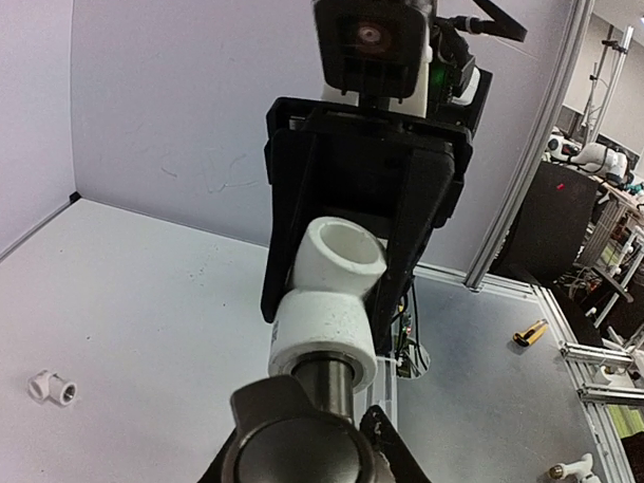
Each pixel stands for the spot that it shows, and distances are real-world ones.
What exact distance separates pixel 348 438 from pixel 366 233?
0.283ft

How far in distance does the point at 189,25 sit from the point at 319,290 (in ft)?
2.29

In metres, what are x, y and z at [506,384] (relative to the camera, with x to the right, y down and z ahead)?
(0.342, 0.265, 0.574)

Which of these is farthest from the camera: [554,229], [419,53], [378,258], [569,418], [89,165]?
[554,229]

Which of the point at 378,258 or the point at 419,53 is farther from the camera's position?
the point at 378,258

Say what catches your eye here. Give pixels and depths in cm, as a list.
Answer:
- small white fitting [52,387]: 36.0 cm
- white elbow [326,311]: 11.8 cm

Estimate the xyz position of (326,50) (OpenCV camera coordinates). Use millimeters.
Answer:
(2, -67, 114)

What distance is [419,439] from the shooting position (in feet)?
1.51

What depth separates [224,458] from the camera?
6.5cm

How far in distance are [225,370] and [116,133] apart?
0.60 m

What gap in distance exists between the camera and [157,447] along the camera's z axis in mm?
375

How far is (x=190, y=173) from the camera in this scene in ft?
2.49

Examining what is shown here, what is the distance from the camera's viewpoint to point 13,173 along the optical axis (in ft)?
1.87

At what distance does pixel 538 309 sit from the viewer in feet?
2.60

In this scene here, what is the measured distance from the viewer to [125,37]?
615 millimetres

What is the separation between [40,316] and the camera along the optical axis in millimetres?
477

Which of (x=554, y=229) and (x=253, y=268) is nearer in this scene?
(x=253, y=268)

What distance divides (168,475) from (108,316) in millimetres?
295
